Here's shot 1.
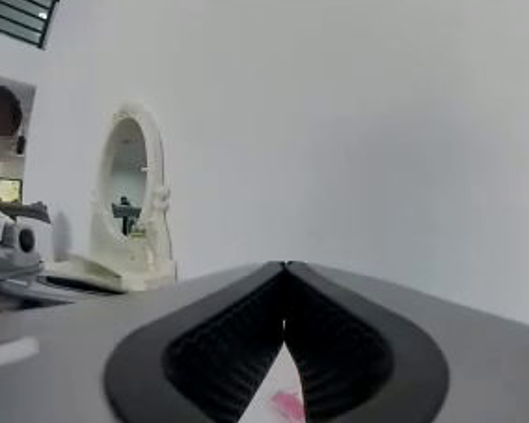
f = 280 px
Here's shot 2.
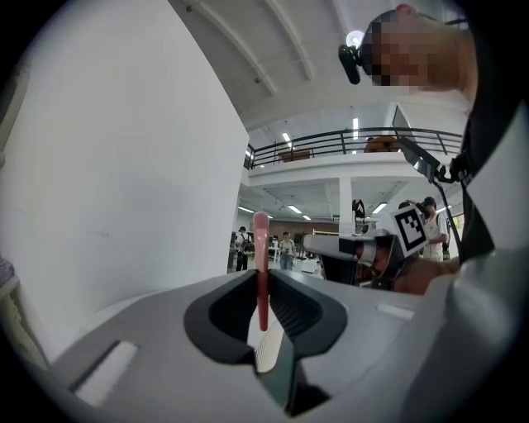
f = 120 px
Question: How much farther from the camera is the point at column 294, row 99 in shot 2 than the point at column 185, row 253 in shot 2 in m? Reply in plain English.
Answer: About 2.70m further away.

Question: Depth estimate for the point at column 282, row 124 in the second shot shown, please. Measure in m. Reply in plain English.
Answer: 5.18m, roughly.

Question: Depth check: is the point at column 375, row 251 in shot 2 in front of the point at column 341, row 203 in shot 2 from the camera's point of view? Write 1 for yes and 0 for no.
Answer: 1

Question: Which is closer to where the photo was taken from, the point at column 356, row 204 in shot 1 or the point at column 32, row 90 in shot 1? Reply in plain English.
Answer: the point at column 356, row 204 in shot 1

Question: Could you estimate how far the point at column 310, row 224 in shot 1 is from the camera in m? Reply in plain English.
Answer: Maybe 0.80m.

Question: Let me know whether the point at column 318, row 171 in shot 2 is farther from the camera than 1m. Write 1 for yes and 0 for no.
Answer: 1

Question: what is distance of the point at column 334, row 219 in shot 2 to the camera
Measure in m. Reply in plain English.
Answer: 5.75m from the camera.

